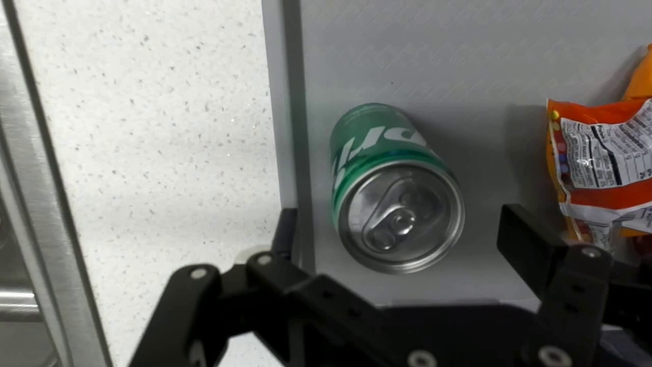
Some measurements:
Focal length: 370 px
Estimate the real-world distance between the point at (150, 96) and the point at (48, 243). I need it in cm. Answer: Approx. 14.4 cm
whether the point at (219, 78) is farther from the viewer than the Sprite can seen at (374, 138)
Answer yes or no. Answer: Yes
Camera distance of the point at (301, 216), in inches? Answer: Approx. 10.5 in
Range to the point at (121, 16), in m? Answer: Approx. 0.221 m
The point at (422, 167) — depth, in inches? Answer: Approx. 5.8 in
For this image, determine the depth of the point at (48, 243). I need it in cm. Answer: Approx. 27.9 cm
